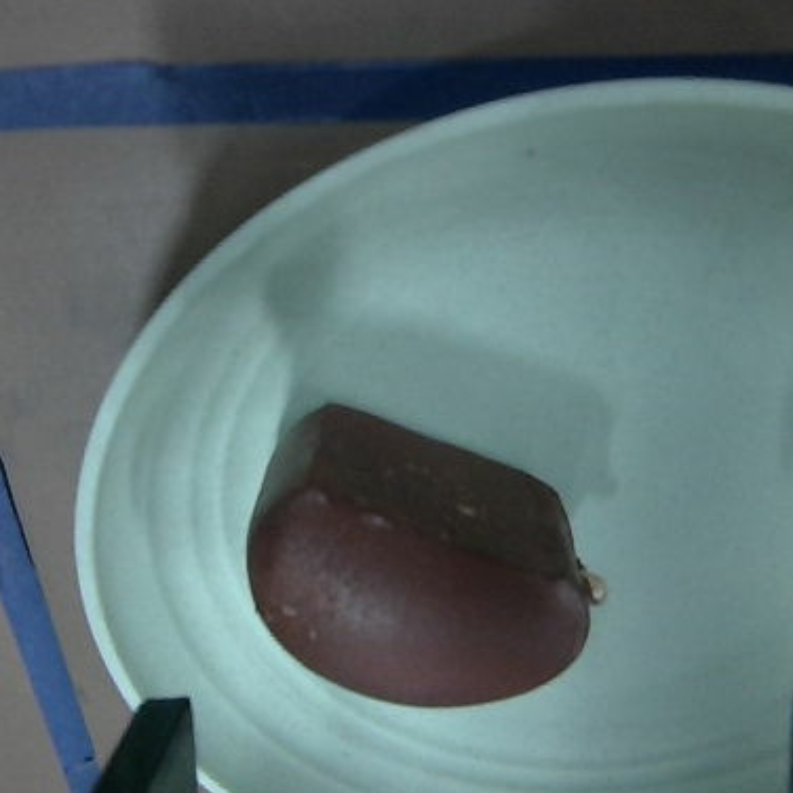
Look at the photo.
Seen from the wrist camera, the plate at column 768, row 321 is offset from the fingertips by 5.2 centimetres to the right.
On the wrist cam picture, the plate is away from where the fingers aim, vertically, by 6.4 centimetres up.
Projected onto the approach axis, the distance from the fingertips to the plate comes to 2.2 centimetres.
